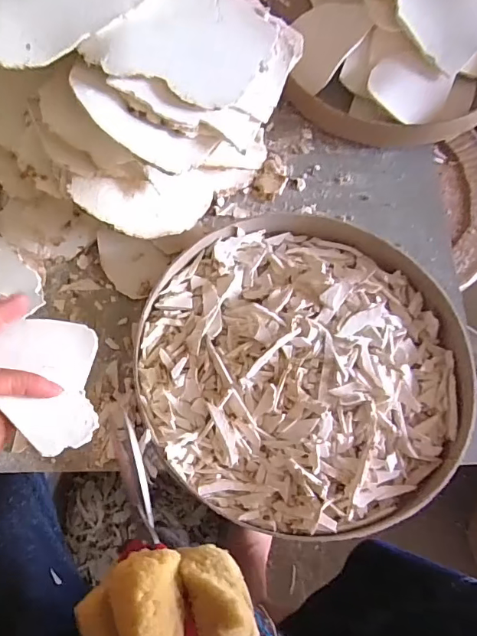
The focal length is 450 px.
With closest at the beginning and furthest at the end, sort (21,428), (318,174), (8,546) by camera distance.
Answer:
(21,428) < (8,546) < (318,174)

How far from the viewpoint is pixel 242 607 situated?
0.23 metres

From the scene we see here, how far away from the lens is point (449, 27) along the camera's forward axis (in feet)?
1.83

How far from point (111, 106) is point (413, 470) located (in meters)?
0.41

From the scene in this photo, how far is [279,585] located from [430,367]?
609 millimetres

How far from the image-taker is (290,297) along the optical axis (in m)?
0.45

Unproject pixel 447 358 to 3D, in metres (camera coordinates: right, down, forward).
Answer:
(0.195, 0.044, 0.457)

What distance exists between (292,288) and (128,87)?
22.3 cm

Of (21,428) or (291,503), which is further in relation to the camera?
(291,503)

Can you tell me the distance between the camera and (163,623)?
0.21 metres

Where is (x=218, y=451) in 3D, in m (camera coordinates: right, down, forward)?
(-0.018, 0.120, 0.386)

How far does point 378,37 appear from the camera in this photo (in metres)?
0.57

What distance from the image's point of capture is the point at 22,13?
0.39 m

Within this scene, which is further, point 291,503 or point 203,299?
point 203,299

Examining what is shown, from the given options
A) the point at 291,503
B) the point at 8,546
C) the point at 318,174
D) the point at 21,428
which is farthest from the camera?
the point at 318,174

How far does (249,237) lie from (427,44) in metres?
0.28

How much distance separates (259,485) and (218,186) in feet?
1.04

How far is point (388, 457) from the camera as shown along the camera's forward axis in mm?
399

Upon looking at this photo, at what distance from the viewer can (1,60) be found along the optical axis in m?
0.37

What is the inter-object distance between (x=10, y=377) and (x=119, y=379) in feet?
0.54

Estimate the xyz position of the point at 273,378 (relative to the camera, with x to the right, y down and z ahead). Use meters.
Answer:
(0.030, 0.057, 0.407)

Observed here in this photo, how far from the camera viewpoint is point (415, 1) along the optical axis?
55.4 centimetres

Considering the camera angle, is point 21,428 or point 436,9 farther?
point 436,9
